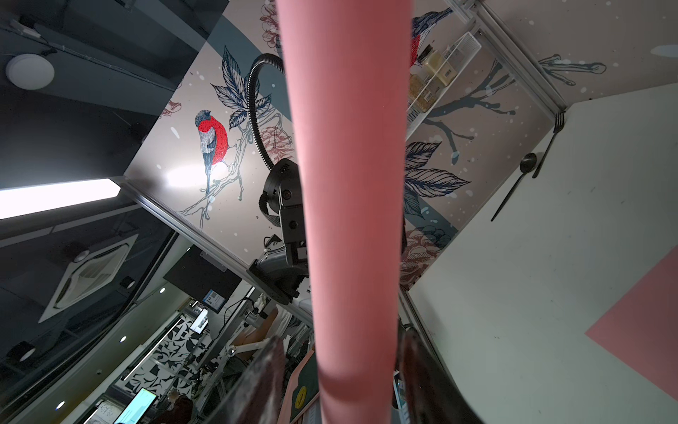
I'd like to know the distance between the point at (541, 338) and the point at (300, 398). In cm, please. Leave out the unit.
85.8
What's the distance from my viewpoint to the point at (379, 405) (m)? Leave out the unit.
0.087
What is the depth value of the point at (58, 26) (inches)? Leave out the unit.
77.2
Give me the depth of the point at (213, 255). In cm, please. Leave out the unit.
79.9
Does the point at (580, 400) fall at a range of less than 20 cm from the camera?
No.
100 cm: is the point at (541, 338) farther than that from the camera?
No.
